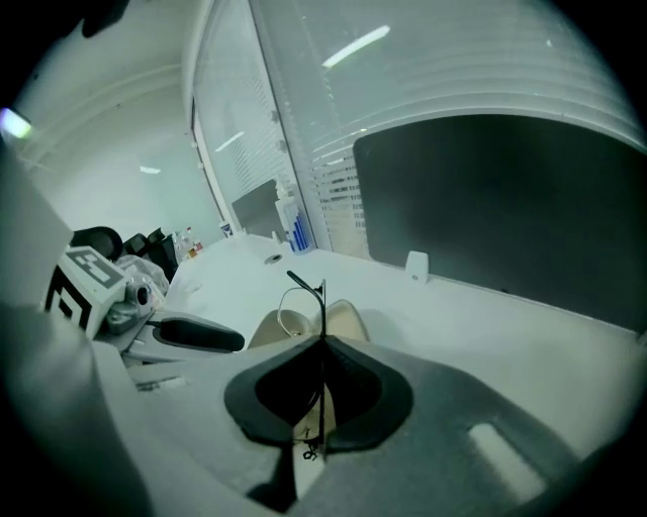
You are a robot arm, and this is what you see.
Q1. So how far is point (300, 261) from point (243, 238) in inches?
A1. 27 inches

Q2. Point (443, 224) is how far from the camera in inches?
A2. 7 inches

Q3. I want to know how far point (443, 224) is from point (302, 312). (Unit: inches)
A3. 11 inches

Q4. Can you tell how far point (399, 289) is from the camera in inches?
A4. 10 inches

